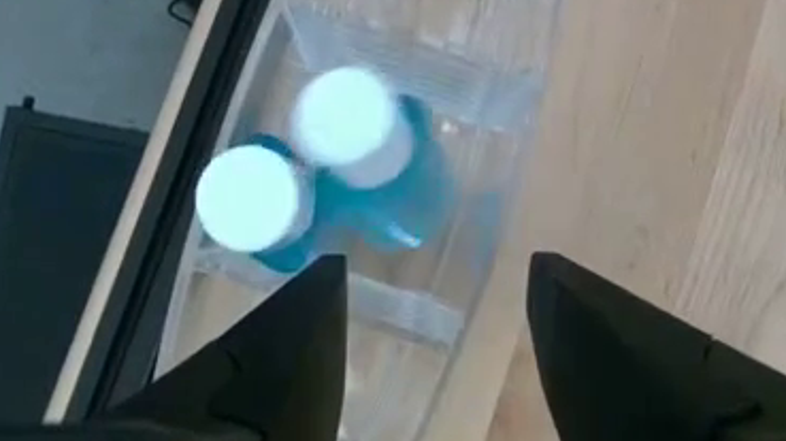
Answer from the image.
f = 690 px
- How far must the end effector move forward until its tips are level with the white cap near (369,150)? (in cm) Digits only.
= 4.1
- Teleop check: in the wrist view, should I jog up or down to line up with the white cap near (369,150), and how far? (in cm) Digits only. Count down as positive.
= -0.7
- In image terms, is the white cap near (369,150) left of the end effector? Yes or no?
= yes
